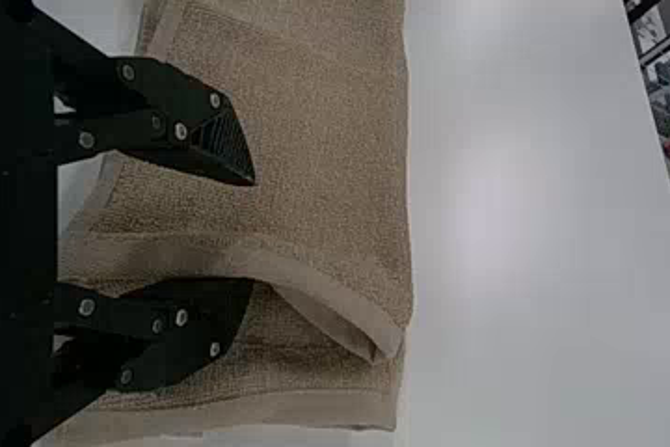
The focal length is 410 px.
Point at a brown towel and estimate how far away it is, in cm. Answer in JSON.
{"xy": [302, 58], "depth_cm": 27.8}
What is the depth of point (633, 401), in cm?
32.0
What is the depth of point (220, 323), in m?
0.157
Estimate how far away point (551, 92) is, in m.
0.437
